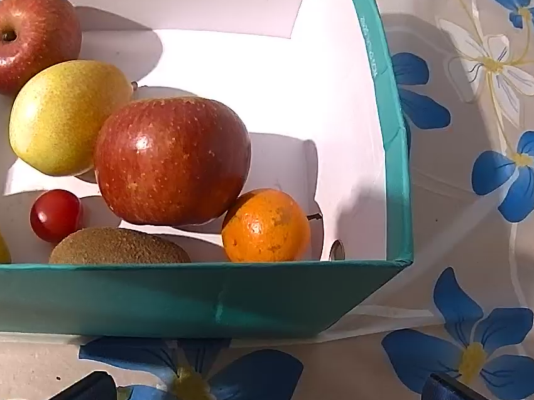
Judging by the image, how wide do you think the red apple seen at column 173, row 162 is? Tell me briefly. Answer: Close to 2.6 inches.
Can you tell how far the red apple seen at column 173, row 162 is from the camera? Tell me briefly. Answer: Approximately 7.0 inches.
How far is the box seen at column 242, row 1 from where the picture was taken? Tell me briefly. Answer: Roughly 10.3 inches from the viewpoint.
